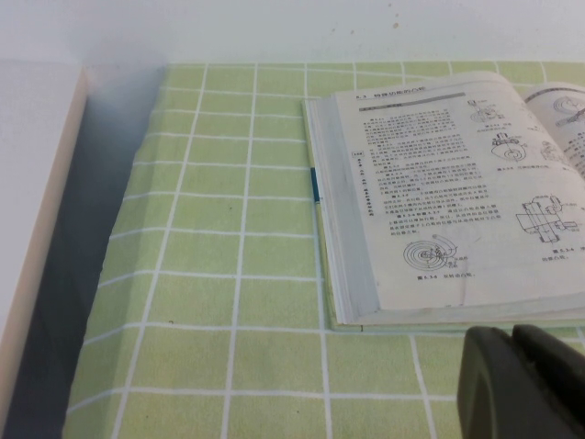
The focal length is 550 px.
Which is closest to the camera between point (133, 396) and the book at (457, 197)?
point (133, 396)
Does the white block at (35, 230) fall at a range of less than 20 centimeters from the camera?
no
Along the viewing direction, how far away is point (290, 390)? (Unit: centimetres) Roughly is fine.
29 centimeters
